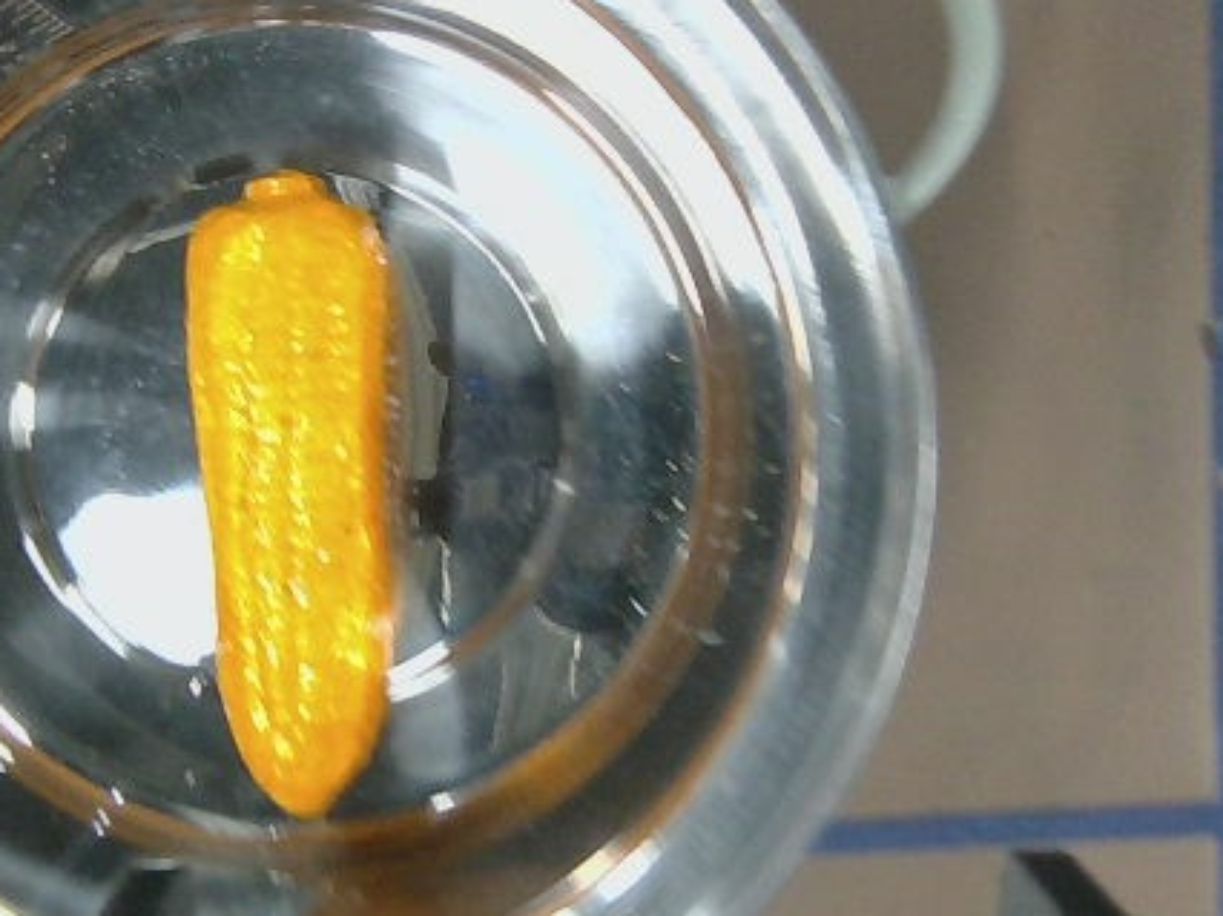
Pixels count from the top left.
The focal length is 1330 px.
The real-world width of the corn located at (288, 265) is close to 4 cm.
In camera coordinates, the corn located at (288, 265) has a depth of 27 cm.
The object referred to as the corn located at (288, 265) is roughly 14 cm long.
